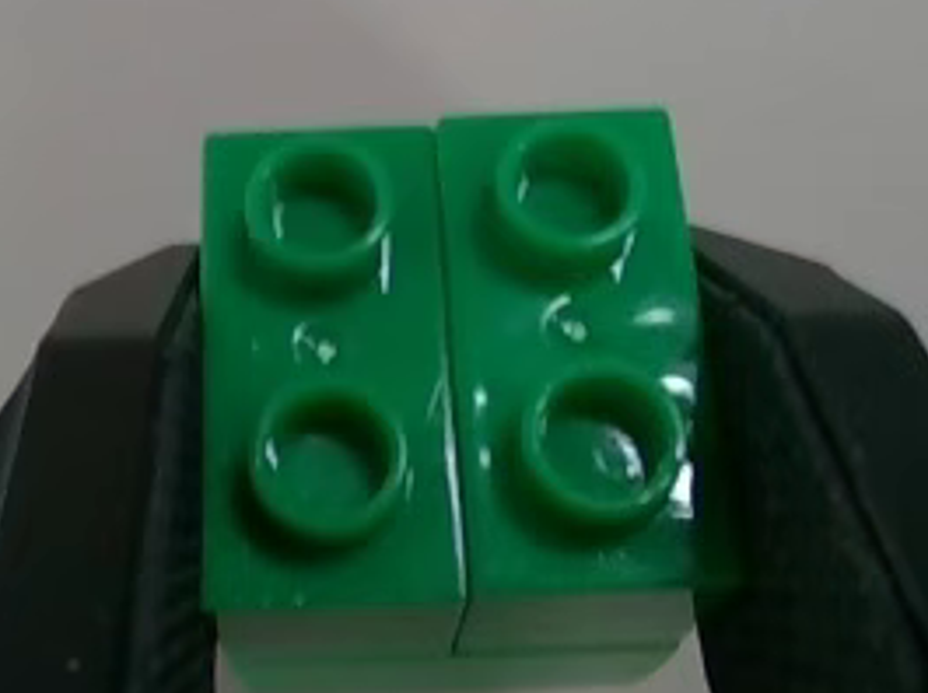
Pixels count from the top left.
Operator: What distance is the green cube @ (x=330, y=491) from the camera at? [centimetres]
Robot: 8.2cm
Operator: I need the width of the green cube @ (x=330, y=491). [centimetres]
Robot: 1.5cm
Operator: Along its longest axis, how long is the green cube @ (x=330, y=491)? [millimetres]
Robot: 33mm
